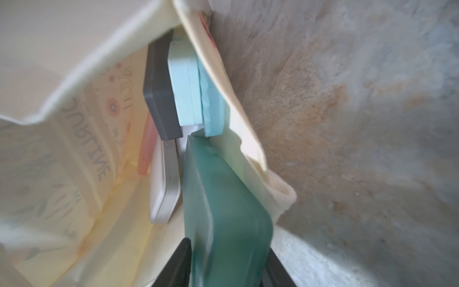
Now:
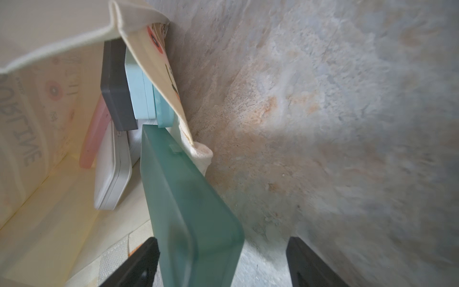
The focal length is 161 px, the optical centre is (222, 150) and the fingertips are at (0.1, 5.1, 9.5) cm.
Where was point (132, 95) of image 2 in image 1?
[177, 98]
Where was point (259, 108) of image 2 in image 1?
[319, 101]
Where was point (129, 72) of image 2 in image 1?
[173, 70]
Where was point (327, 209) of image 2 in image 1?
[439, 257]
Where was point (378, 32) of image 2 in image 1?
out of view
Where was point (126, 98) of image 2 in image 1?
[170, 102]
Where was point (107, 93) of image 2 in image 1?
[150, 97]
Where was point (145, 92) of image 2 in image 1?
[191, 93]
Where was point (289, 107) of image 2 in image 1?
[369, 100]
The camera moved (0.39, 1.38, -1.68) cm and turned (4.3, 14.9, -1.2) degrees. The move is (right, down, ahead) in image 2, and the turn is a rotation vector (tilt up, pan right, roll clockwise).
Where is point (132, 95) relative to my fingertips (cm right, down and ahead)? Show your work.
Match in image 1: (177, 98)
Lens distortion: small
Corrected for the turn = (177, 98) rotated by (-4.3, -14.9, 1.2) degrees = (130, 105)
Parallax in y = 105 - 95 = 10 px
Pixels from centre = 105 - 150 = -45 px
Depth = (focal length * move down - pixels from centre * move ahead) / parallax = (161 * 1.38 - (-45) * (-1.68)) / 10 = (222.18 - 75.6) / 10 = 146.58 / 10 = 14.7 cm
Right of the camera: about -8.3 cm
Down from the camera: about -4.7 cm
From the fingertips = (right, down, depth) - fingertips = (-8.3, -4.7, 14.7) - (0.1, 5.1, 9.5) = (-8.4, -9.8, 5.2) cm
Between the fingers? no
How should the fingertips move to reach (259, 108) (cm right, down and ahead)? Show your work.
Match in image 1: (319, 101)
Lens distortion: small
Corrected for the turn = (319, 101) rotated by (-4.3, -14.9, 1.2) degrees = (268, 120)
Parallax in y = 120 - 108 = 12 px
Pixels from centre = 120 - 150 = -30 px
Depth = (focal length * move down - pixels from centre * move ahead) / parallax = (161 * 1.38 - (-30) * (-1.68)) / 12 = (222.18 - 50.4) / 12 = 171.78 / 12 = 14.3 cm
Right of the camera: about 3.2 cm
Down from the camera: about -3.5 cm
From the fingertips = (right, down, depth) - fingertips = (3.2, -3.5, 14.3) - (0.1, 5.1, 9.5) = (3.1, -8.6, 4.8) cm
Between the fingers? no
